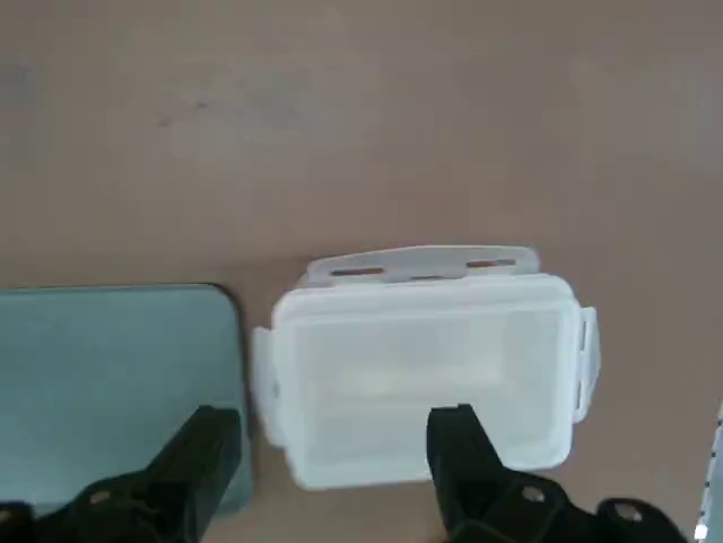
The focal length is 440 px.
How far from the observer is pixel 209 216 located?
401mm

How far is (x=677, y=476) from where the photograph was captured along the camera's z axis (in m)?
0.50

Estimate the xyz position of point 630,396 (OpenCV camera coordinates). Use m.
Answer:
(0.289, 0.131, 0.471)

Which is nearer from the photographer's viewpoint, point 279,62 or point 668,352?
point 279,62

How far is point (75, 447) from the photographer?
0.43m

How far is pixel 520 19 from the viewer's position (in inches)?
15.08

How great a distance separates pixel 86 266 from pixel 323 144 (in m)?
0.25

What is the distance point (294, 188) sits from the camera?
0.40 m

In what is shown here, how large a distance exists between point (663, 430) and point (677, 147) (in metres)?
0.30

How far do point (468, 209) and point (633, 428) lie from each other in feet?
1.02

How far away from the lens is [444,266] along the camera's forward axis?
0.32m

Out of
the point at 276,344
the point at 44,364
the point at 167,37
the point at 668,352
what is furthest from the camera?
the point at 668,352

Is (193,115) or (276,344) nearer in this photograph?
(276,344)

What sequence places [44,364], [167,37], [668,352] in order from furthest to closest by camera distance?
1. [668,352]
2. [44,364]
3. [167,37]

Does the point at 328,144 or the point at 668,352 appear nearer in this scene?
the point at 328,144

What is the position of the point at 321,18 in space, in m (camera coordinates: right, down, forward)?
(-0.037, -0.221, 0.372)

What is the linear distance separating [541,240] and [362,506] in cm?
34.1

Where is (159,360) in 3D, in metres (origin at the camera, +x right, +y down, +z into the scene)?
(-0.198, 0.081, 0.419)

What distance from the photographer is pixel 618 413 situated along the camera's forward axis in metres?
0.47

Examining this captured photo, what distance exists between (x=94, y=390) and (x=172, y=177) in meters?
0.22

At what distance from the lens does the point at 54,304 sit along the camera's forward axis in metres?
0.40

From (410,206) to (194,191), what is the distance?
0.20m

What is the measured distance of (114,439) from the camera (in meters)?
0.43
